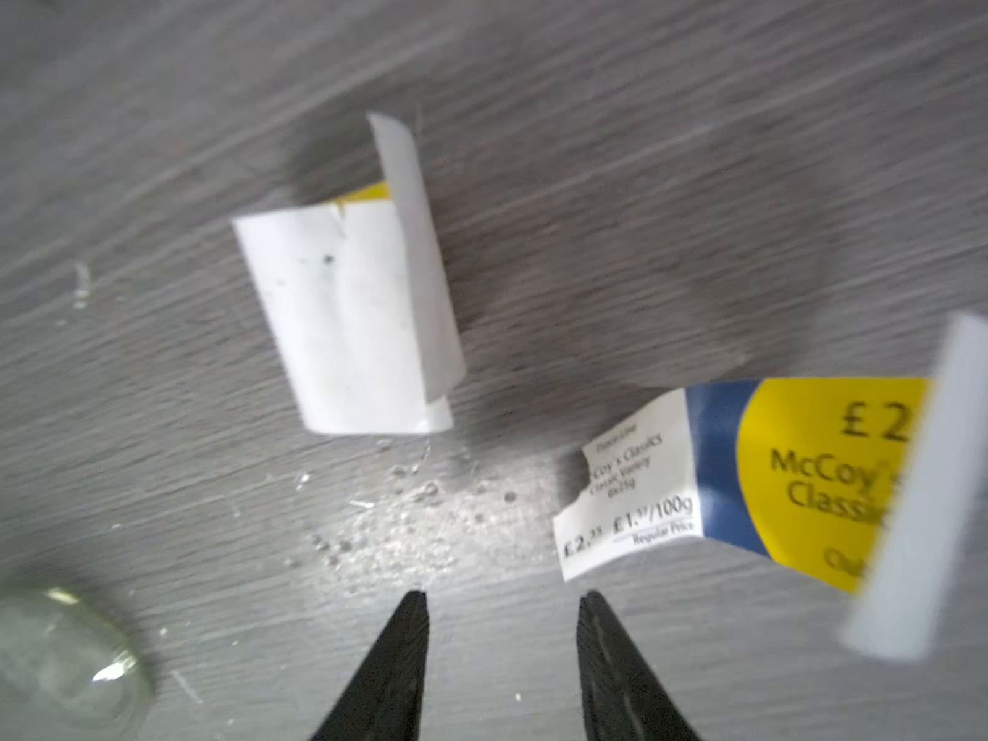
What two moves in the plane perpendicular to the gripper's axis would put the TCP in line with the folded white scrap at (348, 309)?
3.0 centimeters left / 6.4 centimeters up.
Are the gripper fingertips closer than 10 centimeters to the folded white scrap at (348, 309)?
Yes.
